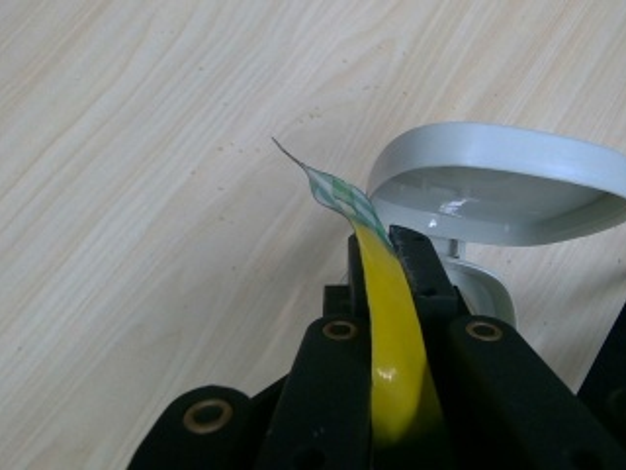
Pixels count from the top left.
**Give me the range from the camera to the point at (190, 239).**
271 mm

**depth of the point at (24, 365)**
260 mm

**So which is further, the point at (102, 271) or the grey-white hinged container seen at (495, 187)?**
The point at (102, 271)

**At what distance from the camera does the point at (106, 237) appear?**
270 mm

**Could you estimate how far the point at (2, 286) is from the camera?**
265 mm

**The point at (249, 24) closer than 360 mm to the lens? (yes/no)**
Yes

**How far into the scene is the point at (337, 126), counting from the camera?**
282 mm

